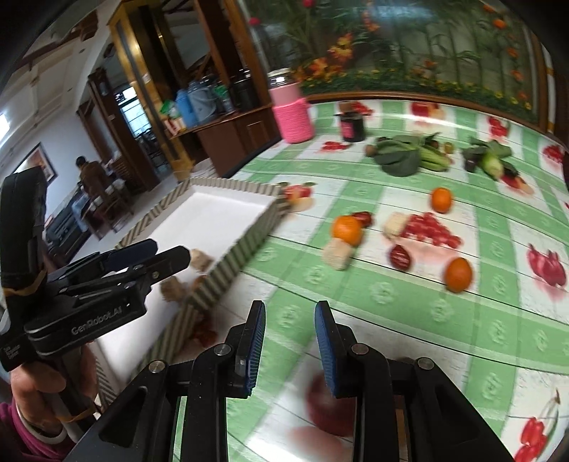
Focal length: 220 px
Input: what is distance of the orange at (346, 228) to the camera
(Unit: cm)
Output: It's about 21.0 cm away.
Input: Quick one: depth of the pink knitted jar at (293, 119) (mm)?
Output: It's roughly 429 mm from the lens.
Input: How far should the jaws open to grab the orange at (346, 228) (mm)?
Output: That'd be about 33 mm.
